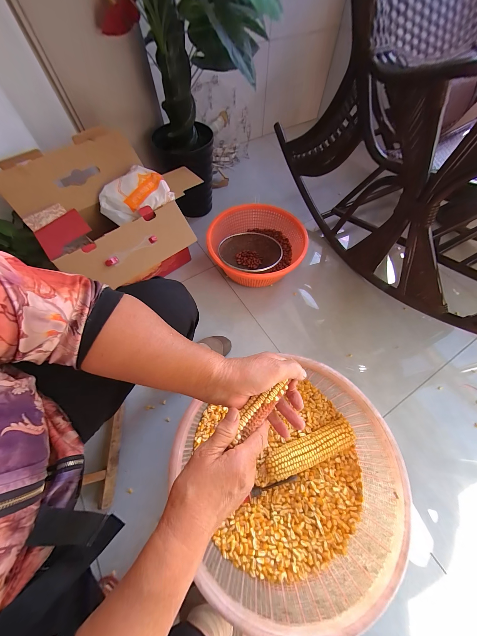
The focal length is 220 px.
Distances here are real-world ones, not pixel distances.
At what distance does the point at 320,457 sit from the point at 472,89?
987 mm

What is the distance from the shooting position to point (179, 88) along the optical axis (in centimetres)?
60.6

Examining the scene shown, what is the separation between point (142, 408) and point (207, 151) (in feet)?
2.961

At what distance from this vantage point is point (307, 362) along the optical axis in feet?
1.388

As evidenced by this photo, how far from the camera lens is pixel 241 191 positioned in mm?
1200

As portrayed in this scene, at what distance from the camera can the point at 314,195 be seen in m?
1.141

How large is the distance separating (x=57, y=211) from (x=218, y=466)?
0.766 metres

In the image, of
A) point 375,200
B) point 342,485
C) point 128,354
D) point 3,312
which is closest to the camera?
point 3,312

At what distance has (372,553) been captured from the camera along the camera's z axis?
0.324 meters

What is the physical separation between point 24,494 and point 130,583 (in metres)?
0.115

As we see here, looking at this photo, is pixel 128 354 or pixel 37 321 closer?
pixel 37 321

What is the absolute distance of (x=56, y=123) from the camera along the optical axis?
27.52 inches

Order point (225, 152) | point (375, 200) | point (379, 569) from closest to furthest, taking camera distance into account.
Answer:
1. point (379, 569)
2. point (375, 200)
3. point (225, 152)

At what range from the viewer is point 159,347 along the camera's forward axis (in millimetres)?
264

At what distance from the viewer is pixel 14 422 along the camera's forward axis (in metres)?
0.185

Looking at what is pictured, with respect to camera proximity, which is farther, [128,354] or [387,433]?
[387,433]

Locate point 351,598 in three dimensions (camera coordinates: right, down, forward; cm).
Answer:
(15.0, 37.4, 29.5)

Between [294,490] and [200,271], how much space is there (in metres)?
0.784

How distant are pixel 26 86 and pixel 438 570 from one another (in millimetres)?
1618

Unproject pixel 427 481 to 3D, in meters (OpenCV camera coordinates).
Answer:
(0.504, 0.436, 0.591)

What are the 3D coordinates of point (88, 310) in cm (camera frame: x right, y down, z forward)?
(-16.7, -0.8, 24.7)

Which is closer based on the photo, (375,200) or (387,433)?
(387,433)

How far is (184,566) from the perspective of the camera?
0.640ft
